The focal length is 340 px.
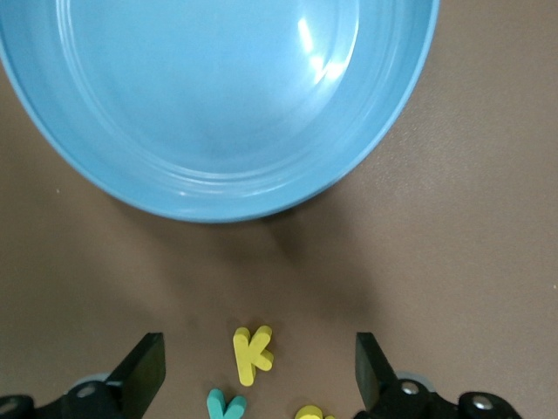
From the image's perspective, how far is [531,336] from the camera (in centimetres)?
18.5

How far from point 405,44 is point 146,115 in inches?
5.14

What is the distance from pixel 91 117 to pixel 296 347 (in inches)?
6.67

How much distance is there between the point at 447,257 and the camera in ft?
0.592

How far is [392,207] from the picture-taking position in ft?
0.586

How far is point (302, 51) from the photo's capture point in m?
0.164

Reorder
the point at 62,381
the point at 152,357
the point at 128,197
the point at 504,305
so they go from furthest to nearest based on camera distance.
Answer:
the point at 62,381 > the point at 504,305 > the point at 128,197 > the point at 152,357

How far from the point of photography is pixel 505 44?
160mm

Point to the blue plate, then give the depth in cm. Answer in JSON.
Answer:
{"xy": [219, 105], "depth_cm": 17.2}

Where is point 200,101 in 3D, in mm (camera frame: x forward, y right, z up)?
(173, -41, 57)

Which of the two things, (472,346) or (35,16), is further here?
(472,346)

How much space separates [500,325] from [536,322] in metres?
0.019

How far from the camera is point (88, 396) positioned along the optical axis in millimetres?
102

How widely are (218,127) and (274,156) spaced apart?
0.033m

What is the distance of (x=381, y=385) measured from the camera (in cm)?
11.3

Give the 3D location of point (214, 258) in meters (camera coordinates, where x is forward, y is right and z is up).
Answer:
(0.193, -0.039, -0.026)

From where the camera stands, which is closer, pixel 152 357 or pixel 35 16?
pixel 152 357

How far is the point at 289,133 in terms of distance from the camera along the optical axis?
171 mm
